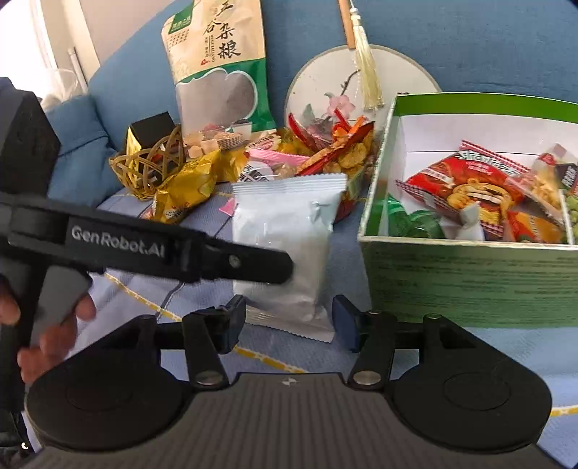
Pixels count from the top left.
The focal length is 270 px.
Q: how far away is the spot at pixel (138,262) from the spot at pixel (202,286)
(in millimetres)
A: Roughly 137 millimetres in a straight line.
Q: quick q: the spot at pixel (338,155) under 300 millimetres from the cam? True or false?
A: True
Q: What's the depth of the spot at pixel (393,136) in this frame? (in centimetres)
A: The camera is 20.0 centimetres from the spot at pixel (393,136).
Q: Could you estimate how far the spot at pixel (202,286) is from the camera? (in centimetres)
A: About 20.9 centimetres from the camera.
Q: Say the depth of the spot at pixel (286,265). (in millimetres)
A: The spot at pixel (286,265) sits about 130 millimetres away.
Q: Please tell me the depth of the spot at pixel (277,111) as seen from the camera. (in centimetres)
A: The camera is 31.6 centimetres from the spot at pixel (277,111).
